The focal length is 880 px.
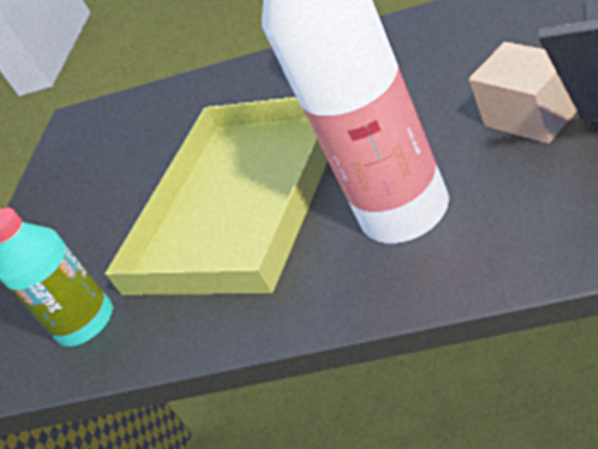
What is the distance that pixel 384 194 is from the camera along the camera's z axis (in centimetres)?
75.9

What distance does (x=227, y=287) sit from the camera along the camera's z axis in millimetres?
835

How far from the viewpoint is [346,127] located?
71.1cm

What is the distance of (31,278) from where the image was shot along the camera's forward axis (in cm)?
81.7

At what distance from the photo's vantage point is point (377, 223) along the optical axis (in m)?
0.789

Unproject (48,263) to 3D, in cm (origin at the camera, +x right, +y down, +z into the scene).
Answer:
(-22.3, 3.3, 82.0)

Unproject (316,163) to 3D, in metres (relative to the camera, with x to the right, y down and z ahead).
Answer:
(0.018, -0.063, 0.902)

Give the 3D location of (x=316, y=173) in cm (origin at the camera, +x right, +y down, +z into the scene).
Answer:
(1.8, -5.2, 90.2)

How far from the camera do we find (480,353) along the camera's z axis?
166.1 cm

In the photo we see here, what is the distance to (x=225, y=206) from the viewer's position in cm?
93.4

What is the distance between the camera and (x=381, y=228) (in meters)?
0.793

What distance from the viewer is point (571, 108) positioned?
81.8 cm
